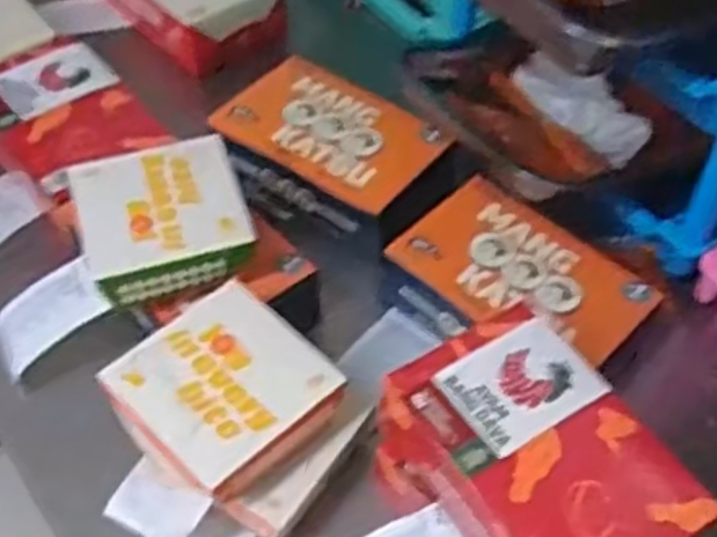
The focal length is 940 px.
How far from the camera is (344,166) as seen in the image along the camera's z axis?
2.457ft

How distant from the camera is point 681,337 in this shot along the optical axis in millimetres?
788

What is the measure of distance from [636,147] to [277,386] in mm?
358

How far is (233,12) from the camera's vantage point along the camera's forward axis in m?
0.881

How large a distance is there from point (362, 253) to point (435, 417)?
0.235 m

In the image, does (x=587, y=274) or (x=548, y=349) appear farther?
(x=587, y=274)

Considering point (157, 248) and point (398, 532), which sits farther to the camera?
point (157, 248)

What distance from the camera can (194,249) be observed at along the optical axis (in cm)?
64.0

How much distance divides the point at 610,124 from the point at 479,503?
0.366m

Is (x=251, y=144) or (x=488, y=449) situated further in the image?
(x=251, y=144)

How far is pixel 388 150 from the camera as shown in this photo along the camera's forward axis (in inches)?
29.90

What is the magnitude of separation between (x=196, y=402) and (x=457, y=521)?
17.3 centimetres

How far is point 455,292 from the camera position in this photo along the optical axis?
67.3 centimetres

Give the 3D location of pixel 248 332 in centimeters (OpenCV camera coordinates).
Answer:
(-6.9, 4.1, 59.3)

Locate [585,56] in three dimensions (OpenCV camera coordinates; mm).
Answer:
(144, -133, 600)

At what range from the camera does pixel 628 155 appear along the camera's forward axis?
0.744 m

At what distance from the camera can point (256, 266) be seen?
0.676 m

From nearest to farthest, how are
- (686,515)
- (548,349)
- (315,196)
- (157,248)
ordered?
(686,515) < (548,349) < (157,248) < (315,196)

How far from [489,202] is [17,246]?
378mm

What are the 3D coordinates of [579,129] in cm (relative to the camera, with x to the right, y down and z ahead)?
(17.6, -11.0, 75.3)

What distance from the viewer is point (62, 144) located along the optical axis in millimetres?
758

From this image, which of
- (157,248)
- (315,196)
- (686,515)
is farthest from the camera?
(315,196)

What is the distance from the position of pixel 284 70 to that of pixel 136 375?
0.364m
